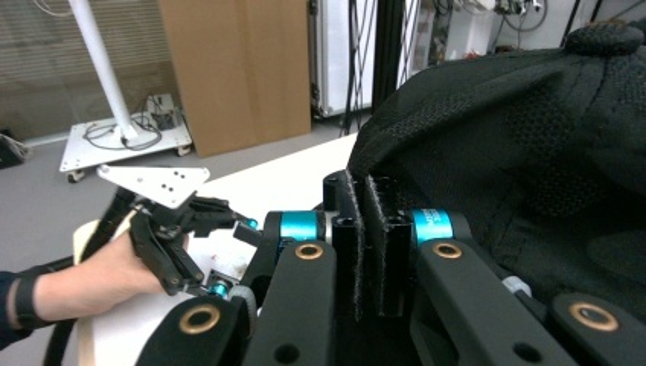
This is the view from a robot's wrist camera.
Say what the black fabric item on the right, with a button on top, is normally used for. Wearing on the head
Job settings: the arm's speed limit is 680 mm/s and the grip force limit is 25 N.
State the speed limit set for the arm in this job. The arm's speed limit is 680 mm/s.
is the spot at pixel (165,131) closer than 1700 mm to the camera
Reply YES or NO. NO.
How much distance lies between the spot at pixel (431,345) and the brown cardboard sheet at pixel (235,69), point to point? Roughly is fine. About 1961 mm, straight-line.
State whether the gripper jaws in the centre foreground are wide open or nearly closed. The jaws are nearly closed, with only a narrow gap between them.
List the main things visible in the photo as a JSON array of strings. ["black cap", "black gripper jaws", "second hand-held gripper", "person's hand and forearm", "white table", "brown cardboard sheet", "white wheeled stand", "cables"]
